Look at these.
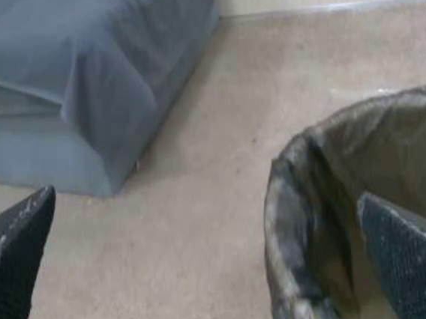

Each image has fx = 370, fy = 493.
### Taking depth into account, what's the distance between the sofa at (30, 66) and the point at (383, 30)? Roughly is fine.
About 35 inches.

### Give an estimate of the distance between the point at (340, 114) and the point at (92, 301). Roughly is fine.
About 18 inches.

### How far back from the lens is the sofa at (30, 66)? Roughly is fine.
About 26 inches.

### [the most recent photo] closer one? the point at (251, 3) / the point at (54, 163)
The point at (54, 163).

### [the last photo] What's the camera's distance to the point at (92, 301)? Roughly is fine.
About 24 inches.

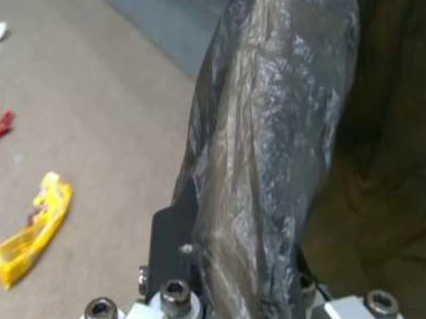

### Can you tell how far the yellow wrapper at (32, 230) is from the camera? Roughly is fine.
About 24 inches.

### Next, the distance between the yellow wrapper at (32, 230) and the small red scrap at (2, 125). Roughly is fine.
About 13 inches.

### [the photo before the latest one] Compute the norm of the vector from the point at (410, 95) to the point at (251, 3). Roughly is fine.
About 40 inches.

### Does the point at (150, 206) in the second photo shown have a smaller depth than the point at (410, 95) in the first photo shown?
Nope.

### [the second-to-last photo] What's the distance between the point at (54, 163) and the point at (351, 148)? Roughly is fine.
About 25 inches.

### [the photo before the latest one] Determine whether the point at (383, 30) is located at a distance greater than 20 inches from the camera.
Yep.

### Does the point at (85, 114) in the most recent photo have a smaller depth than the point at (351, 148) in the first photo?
Nope.

